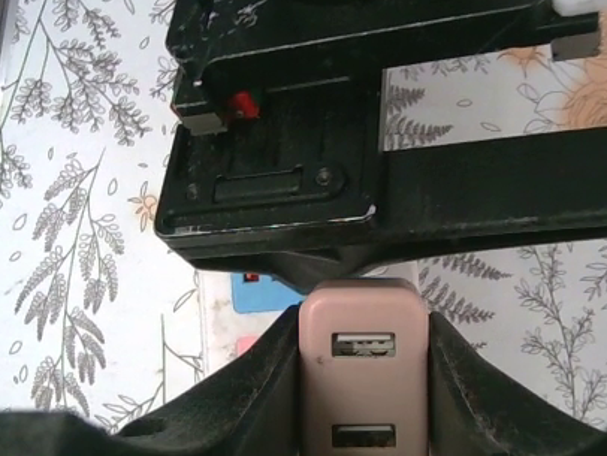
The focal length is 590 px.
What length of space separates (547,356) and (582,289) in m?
0.03

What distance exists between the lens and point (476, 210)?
0.11 m

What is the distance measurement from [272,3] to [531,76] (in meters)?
0.17

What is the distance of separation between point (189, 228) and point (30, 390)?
144 millimetres

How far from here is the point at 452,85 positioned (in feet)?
0.82

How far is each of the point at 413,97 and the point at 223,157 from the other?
13.9cm

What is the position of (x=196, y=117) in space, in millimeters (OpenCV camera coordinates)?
(-23, -24, 131)

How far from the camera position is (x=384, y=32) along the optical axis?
11.1cm

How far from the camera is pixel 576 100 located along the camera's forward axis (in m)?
0.25

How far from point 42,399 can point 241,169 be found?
0.15m

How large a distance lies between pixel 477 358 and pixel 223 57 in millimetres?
78

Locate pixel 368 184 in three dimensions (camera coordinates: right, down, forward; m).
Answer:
(0.013, -0.009, 0.116)

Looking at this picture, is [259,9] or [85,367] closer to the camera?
[259,9]

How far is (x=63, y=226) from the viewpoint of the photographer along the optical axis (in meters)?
0.24

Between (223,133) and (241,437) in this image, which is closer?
(241,437)

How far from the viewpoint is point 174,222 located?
0.13 metres

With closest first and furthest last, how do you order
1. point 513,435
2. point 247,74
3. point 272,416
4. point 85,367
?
point 513,435, point 272,416, point 247,74, point 85,367

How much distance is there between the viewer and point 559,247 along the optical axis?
241 mm

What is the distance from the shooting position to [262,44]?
4.76 inches

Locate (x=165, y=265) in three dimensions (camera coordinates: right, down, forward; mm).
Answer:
(-54, 15, 239)

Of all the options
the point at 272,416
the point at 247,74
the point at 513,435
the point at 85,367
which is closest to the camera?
the point at 513,435

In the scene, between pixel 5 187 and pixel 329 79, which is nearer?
pixel 329 79

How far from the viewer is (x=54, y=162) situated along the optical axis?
24.5 centimetres
